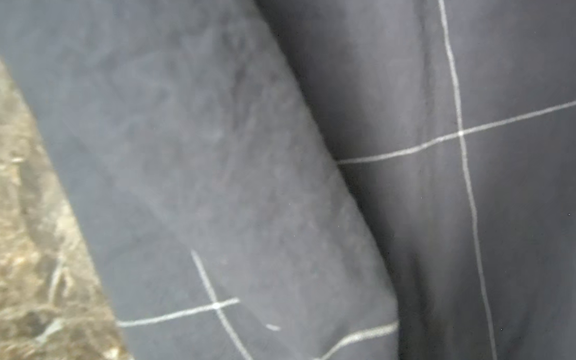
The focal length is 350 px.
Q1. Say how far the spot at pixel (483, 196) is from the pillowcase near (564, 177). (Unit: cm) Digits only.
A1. 2.9

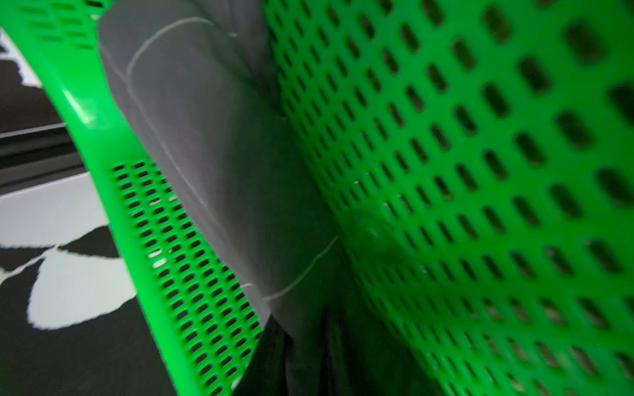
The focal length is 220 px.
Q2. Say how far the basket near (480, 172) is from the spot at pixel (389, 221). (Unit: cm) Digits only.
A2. 2.9

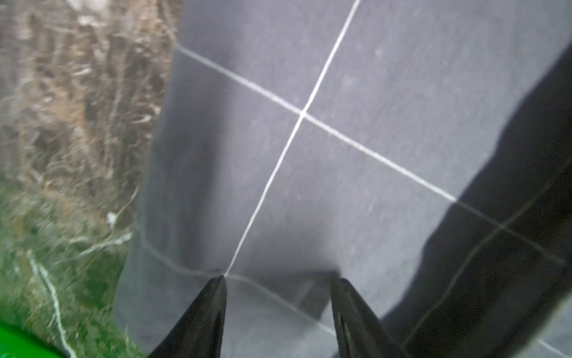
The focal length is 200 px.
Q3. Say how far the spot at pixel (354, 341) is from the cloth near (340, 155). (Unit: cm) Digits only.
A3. 6.4

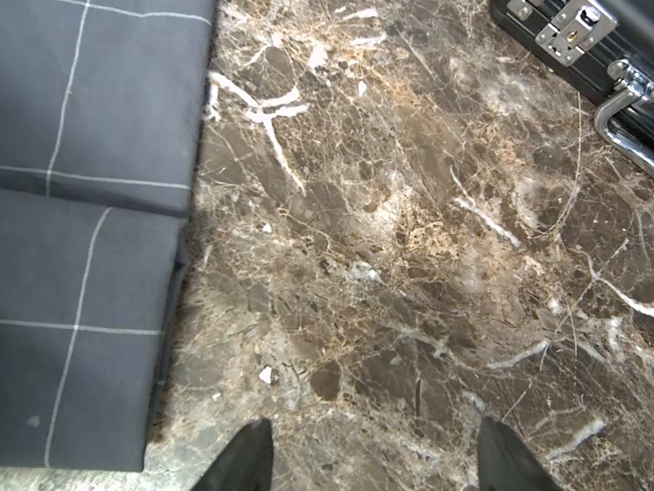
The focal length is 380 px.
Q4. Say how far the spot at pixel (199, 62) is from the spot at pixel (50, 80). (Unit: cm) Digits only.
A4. 7.0

